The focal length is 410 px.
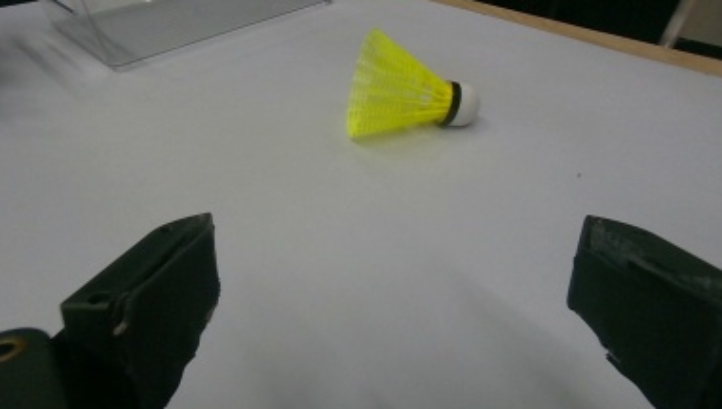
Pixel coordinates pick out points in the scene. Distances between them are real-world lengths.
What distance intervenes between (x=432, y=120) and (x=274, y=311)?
0.510 feet

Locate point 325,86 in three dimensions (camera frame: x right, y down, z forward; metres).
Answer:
(-0.027, -0.090, 0.318)

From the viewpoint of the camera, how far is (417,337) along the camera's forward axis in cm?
16.3

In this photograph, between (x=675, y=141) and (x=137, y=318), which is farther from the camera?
(x=675, y=141)

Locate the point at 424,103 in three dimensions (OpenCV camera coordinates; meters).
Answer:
(0.038, -0.060, 0.250)

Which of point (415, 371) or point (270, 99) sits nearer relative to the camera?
point (415, 371)

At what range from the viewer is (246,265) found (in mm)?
190

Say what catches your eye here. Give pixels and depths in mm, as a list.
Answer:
- shuttlecock (407, 88): 245 mm

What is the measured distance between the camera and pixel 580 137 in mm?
263

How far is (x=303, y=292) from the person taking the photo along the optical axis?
0.588 ft

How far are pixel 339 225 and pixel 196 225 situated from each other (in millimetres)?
130

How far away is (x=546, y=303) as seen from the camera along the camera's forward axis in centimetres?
17.4

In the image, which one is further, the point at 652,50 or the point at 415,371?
the point at 652,50

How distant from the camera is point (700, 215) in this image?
0.212 metres

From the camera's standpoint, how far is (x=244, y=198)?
0.223 meters

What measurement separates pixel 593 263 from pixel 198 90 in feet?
0.997

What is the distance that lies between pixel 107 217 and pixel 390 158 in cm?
15.9

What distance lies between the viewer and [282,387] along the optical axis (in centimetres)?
14.8
